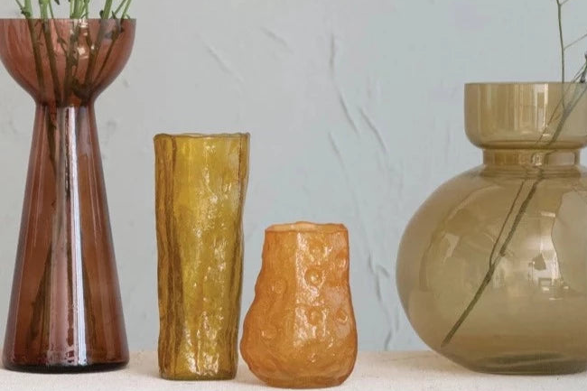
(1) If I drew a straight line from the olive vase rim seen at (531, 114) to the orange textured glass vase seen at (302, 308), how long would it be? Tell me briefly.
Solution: I'd say 0.25 m.
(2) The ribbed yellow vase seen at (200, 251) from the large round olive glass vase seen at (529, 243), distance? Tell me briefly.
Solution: My estimate is 0.27 m.
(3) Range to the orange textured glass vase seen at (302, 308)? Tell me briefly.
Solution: About 1.54 m from the camera.
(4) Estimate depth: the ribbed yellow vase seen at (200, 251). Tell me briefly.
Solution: Approximately 1.57 m.
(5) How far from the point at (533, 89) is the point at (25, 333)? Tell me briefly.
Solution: Roughly 0.47 m in a straight line.
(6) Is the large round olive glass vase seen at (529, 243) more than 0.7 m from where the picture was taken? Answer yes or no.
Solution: Yes
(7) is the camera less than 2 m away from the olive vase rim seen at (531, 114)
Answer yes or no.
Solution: Yes
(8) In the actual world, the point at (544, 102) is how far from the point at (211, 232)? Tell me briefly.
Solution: Roughly 0.30 m.
